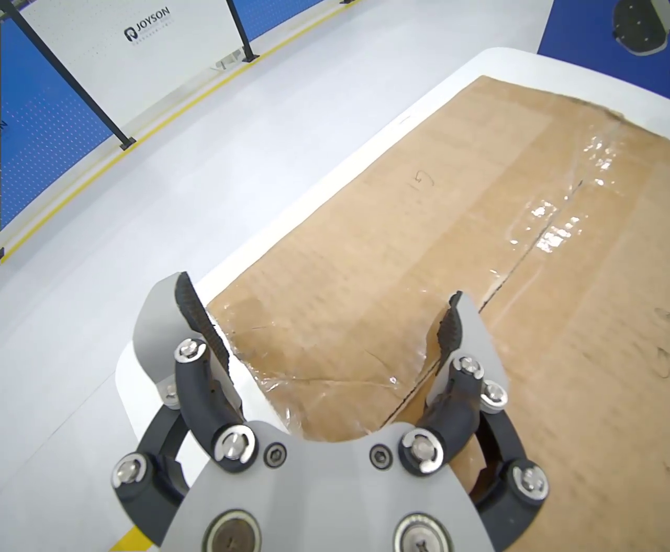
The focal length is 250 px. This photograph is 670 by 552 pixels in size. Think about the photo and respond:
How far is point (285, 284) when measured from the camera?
149 mm

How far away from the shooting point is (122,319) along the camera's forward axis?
1206 millimetres

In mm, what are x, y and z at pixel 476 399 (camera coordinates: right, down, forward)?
(44, 34, 71)

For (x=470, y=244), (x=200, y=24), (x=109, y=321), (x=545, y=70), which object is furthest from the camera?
(x=200, y=24)

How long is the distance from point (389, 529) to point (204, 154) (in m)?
2.11

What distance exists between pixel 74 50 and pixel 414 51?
2.52 m

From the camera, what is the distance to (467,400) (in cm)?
7.0

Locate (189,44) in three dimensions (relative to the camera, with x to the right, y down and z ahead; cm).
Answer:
(-119.3, -209.8, 205.0)

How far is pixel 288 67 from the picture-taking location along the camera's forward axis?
83.94 inches

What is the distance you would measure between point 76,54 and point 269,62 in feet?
4.99

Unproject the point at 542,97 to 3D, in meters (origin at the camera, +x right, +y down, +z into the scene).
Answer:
(0.178, -0.151, 0.188)

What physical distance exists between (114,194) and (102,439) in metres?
1.64

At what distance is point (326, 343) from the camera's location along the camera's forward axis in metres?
0.13

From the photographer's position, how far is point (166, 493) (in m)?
0.06

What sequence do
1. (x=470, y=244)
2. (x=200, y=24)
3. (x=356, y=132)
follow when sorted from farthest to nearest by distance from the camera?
(x=200, y=24) > (x=356, y=132) > (x=470, y=244)

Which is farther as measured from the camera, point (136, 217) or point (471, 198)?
point (136, 217)

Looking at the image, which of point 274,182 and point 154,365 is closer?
point 154,365

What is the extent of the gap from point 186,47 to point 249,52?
61.6 centimetres

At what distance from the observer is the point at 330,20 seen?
250.0cm

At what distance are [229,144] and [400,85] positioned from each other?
123.8 centimetres

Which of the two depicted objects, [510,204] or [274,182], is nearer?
[510,204]

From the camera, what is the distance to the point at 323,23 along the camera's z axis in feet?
8.12

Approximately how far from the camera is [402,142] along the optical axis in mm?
190
